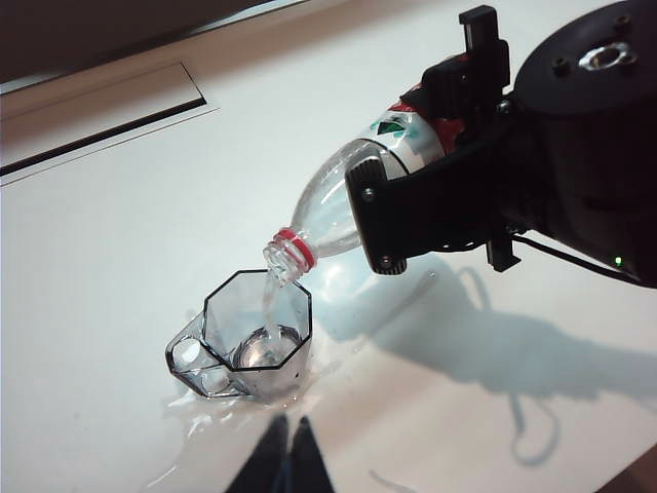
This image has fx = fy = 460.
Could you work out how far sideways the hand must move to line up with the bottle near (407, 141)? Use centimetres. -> 4.9 to the right
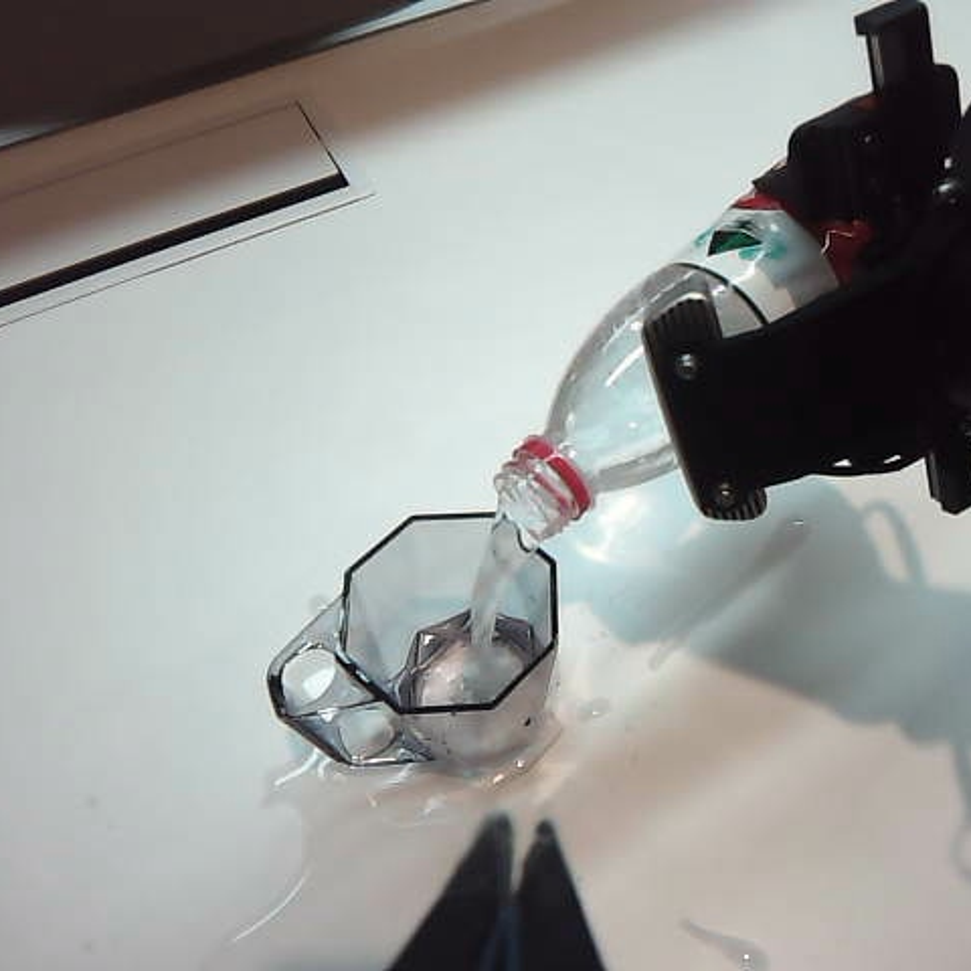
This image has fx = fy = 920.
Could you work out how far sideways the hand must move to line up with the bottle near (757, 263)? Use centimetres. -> 5.2 to the right
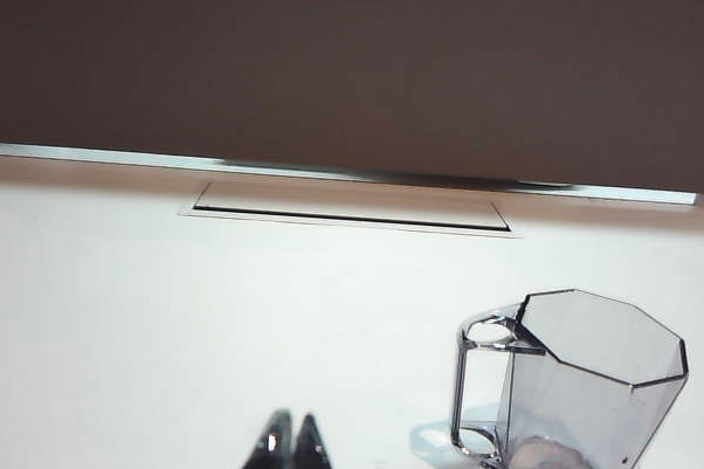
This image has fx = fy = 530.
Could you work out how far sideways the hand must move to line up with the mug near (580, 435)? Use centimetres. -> 11.6 to the right
